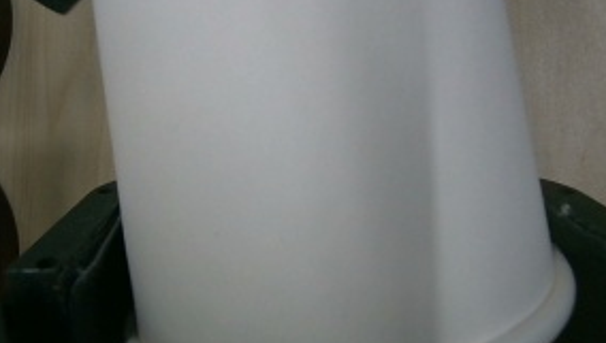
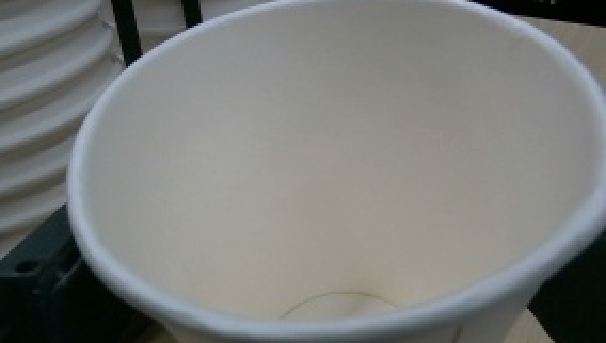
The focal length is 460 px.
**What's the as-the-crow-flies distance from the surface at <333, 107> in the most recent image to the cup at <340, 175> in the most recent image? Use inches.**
About 0.8 inches

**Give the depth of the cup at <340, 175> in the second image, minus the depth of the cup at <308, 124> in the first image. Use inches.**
2.6 inches

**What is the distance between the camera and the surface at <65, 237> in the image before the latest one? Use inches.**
About 2.6 inches

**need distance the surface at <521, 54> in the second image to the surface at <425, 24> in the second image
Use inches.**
About 0.8 inches

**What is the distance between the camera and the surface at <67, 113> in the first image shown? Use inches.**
About 7.1 inches

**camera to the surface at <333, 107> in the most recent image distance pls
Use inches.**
About 4.2 inches

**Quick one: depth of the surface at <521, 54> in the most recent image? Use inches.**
About 3.1 inches

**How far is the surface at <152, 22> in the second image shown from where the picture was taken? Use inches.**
About 6.9 inches

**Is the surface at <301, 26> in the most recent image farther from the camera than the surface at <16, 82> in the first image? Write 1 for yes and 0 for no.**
0

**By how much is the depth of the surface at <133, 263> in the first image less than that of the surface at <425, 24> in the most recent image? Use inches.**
1.0 inches

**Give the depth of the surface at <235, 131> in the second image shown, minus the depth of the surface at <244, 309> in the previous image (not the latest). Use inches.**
2.0 inches

